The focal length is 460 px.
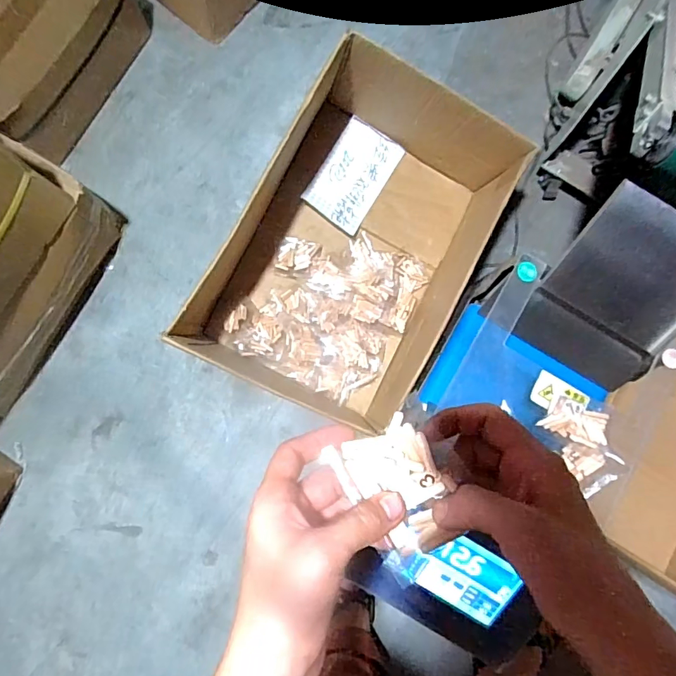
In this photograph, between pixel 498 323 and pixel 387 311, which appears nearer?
pixel 498 323

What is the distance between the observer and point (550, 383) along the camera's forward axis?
569 millimetres

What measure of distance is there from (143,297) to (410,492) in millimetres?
790

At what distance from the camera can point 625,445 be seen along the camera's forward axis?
3.328ft

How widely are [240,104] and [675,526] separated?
4.090 feet

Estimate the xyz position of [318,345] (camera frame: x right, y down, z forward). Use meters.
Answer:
(-0.036, 0.014, 0.864)

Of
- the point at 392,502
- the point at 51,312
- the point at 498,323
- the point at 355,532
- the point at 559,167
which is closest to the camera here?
the point at 355,532

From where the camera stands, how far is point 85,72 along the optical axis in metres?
0.883

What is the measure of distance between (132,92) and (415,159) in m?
0.601

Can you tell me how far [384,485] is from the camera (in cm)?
29.4

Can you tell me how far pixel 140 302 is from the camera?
3.019 feet

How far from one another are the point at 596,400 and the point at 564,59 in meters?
0.786

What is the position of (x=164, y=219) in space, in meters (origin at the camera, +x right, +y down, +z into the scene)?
(-0.356, -0.242, 0.941)

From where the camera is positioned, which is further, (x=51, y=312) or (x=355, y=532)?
(x=51, y=312)

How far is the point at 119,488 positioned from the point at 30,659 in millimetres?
344

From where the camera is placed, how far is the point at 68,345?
2.968 feet

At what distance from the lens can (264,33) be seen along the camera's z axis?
0.997 m

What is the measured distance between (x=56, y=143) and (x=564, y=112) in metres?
1.026

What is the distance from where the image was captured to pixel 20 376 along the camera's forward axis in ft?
2.811

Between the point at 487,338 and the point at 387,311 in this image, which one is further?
the point at 387,311

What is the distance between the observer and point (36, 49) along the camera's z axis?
76.2cm

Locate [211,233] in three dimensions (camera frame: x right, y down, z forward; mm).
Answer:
(-263, -217, 951)

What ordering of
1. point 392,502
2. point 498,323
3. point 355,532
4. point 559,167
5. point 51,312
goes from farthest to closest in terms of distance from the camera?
point 559,167 > point 51,312 > point 498,323 > point 392,502 > point 355,532
